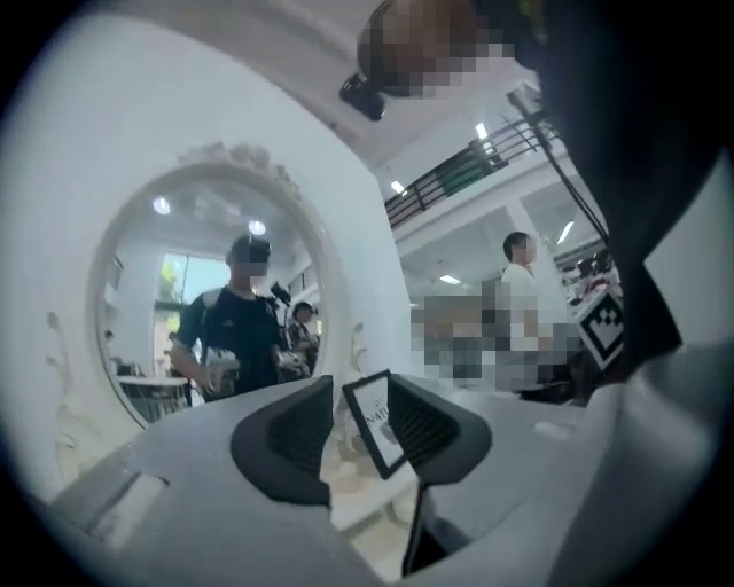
Query: the depth at pixel x=381, y=311 in mm?
Result: 572mm
Query: pixel x=270, y=190 further from lens than pixel x=336, y=221
Result: no
Query: Check whether pixel x=446, y=209 lies at a greater depth than pixel x=343, y=422.
Result: yes
Query: If I drew a straight line from pixel x=343, y=422 to pixel x=381, y=311, how long would it be in mm?
Result: 350mm
Query: What's the range from the camera to pixel x=366, y=252 in mm?
Result: 617mm
Query: What's the range from the camera to pixel x=457, y=148 in mm?
Result: 2301mm
Query: Find the real distance, not the image one, between pixel x=457, y=148 and pixel x=366, y=252. [mm]
Result: 3322mm
